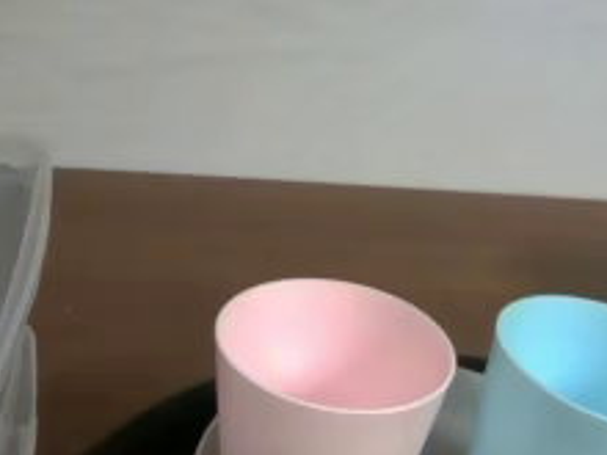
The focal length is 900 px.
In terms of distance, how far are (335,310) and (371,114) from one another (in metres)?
0.34

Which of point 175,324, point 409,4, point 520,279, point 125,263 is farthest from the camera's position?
point 409,4

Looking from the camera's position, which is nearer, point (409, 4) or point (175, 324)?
point (175, 324)

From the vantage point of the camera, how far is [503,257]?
58.5 centimetres

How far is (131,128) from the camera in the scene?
60.8 cm

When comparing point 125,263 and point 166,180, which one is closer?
point 125,263

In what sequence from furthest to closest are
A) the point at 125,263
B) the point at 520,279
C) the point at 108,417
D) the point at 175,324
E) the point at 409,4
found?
the point at 409,4
the point at 520,279
the point at 125,263
the point at 175,324
the point at 108,417

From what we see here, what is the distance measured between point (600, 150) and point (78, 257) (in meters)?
0.39

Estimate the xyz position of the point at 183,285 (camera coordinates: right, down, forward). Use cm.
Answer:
(-6.8, 3.2, 49.5)

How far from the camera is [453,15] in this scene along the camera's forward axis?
614 mm

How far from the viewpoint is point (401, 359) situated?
1.016 feet

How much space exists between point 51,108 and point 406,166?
0.25m

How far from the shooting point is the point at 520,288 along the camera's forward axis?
0.55 meters

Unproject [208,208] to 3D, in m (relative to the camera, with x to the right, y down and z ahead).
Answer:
(-0.064, -0.012, 0.587)

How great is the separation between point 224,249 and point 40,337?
0.14 m

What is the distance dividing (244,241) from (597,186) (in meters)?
0.29

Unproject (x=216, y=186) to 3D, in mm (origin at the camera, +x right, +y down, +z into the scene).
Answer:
(-61, -28, 617)

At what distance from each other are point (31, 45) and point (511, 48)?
0.32 meters

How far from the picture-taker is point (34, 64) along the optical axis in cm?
57.7

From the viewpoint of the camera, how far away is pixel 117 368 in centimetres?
41.6

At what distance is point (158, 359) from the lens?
42.6 centimetres

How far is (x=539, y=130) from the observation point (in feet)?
2.17

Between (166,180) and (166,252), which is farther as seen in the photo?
(166,180)
